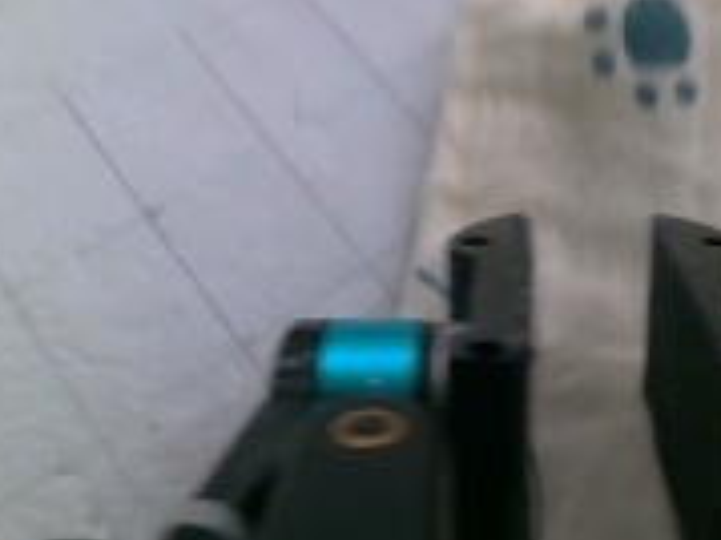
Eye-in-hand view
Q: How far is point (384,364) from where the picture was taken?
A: 8.1cm or so.
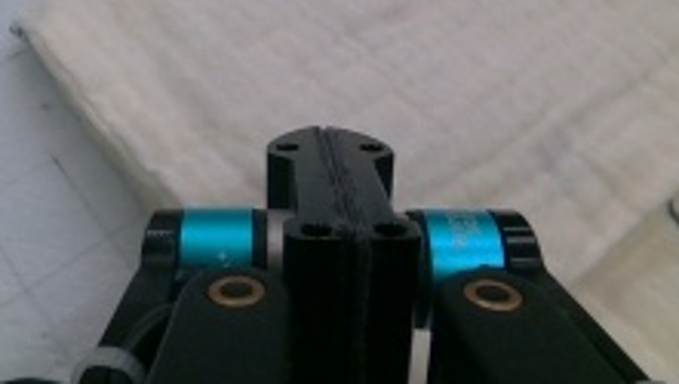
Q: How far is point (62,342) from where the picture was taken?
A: 12.5cm or so.
